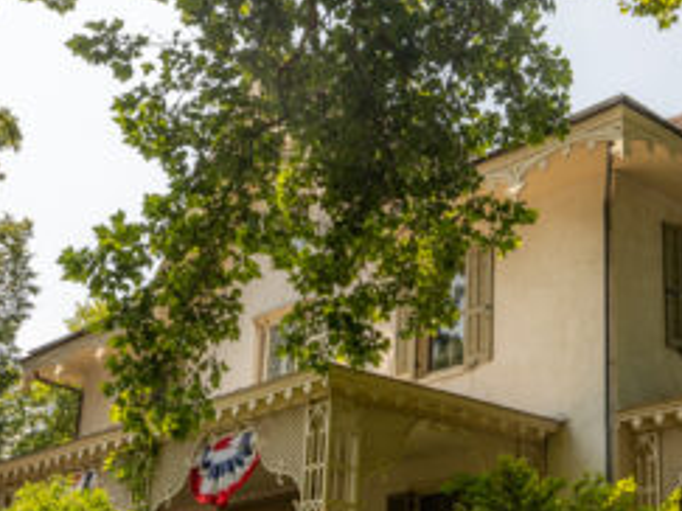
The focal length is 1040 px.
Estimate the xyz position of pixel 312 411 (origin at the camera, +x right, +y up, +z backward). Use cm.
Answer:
(-27, -158, -1069)

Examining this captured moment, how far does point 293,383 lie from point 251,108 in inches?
131

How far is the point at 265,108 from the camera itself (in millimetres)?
8514

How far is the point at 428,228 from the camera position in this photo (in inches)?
347

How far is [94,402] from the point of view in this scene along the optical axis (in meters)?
20.3

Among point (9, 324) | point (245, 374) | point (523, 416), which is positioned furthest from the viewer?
point (9, 324)

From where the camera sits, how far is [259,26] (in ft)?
27.3

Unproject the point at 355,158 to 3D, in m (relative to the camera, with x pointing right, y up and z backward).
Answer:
(0.13, 0.74, -8.38)

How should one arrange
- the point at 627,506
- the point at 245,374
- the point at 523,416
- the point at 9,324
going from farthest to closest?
the point at 9,324 > the point at 245,374 > the point at 523,416 > the point at 627,506

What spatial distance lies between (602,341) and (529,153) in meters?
2.34

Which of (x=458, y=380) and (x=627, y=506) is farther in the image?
(x=458, y=380)

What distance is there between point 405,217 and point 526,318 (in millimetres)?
3965

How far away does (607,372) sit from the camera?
36.6 feet

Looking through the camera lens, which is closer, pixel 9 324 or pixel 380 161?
pixel 380 161

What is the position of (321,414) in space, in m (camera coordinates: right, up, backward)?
(-0.19, -1.59, -10.61)

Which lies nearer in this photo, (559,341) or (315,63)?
(315,63)

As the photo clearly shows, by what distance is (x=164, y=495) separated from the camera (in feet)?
41.9

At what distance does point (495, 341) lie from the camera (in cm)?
1259

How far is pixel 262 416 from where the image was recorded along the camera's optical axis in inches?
452

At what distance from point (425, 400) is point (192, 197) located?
3.57 m

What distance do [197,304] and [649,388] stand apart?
5.40 m

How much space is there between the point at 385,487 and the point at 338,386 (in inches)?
135

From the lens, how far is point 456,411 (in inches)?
428
